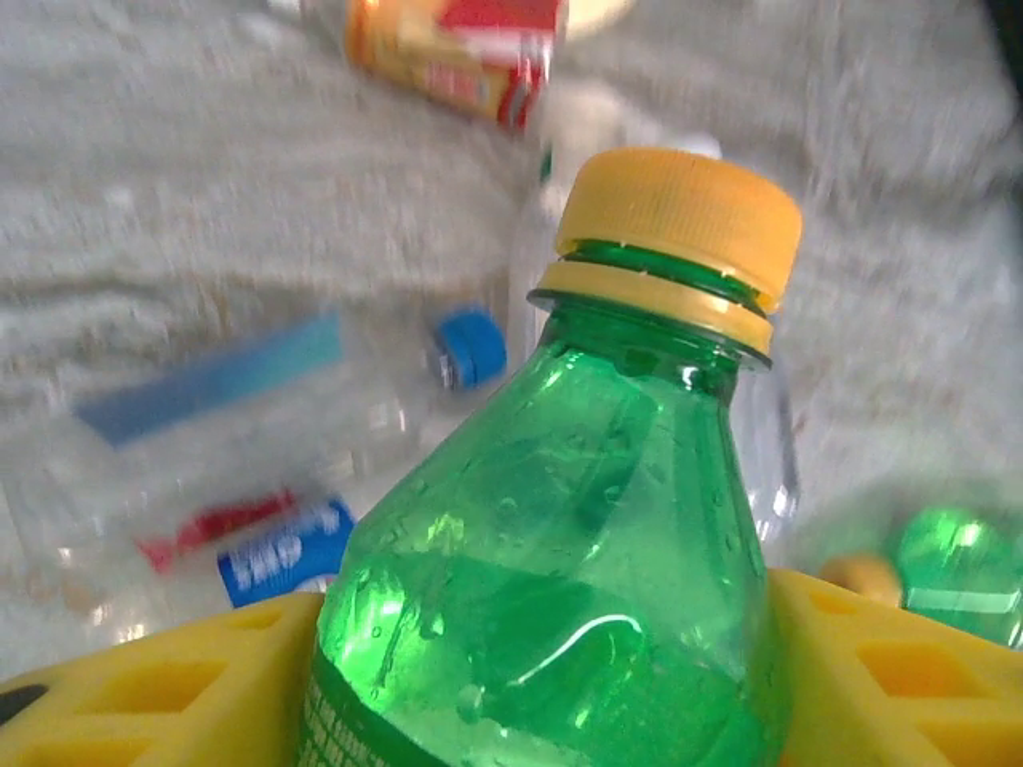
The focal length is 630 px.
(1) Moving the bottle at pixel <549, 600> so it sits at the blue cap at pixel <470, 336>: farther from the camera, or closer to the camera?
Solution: Farther
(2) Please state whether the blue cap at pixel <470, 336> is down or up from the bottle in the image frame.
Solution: Up
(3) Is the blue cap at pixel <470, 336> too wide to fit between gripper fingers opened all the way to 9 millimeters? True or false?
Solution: True
